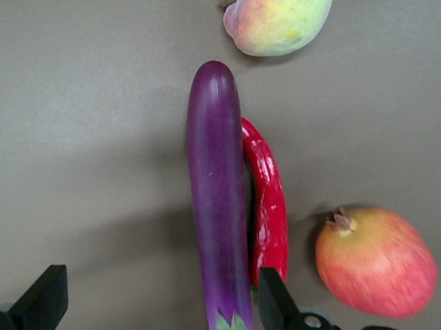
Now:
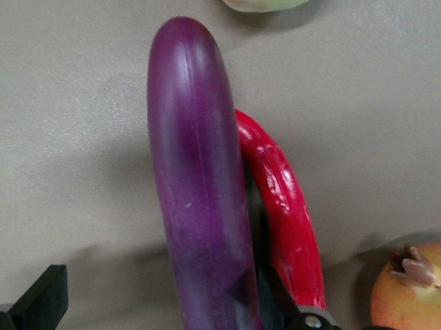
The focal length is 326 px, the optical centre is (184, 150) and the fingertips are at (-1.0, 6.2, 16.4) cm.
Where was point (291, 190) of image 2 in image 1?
[271, 170]
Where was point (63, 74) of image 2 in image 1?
[124, 86]
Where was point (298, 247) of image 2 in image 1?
[273, 205]
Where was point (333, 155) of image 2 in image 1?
[300, 149]
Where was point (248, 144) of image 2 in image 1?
[246, 139]
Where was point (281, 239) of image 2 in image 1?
[263, 199]
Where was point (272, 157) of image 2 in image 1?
[261, 148]
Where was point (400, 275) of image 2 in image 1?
[332, 223]
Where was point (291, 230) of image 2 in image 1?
[269, 194]
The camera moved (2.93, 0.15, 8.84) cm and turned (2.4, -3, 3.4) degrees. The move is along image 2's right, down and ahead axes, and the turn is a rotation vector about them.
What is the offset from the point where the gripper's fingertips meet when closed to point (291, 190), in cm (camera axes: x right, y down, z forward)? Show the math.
In image 1: (271, 170)
Lens distortion: small, but the parallax is too slight for a reliable depth
Depth ≈ 15.9 cm
Right of the camera = (x − centre x) × depth / focal length = (291 − 184) × 15.9 / 326 = 5.2 cm
Down from the camera = (y − centre y) × depth / focal length = (190 − 150) × 15.9 / 326 = 2.0 cm
Offset = (right, down, depth) − fingertips = (5.2, 2.0, 15.9) − (-1.0, 6.2, 16.4) = (6.2, -4.2, -0.5) cm
Between the fingers? no
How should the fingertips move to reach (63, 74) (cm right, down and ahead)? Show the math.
In image 1: (124, 86)
Lens distortion: small
Corrected for the turn = (124, 86) rotated by (-2.4, 3, -3.4) degrees = (139, 104)
Parallax in x = 139 − 63 = 76 px
Pixels from centre = 139 − 184 = -45 px
Depth = (focal length × move right − pixels from centre × move ahead) / parallax = (326 × 2.93 − (-45) × 8.84) / 76 = (955.18 − (-397.8)) / 76 = 1352.98 / 76 = 17.8 cm
Right of the camera = (x − centre x) × depth / focal length = (63 − 184) × 17.8 / 326 = -6.6 cm
Down from the camera = (y − centre y) × depth / focal length = (74 − 150) × 17.8 / 326 = -4.1 cm
Offset = (right, down, depth) − fingertips = (-6.6, -4.1, 17.8) − (-1.0, 6.2, 16.4) = (-5.6, -10.3, 1.4) cm
Between the fingers? no
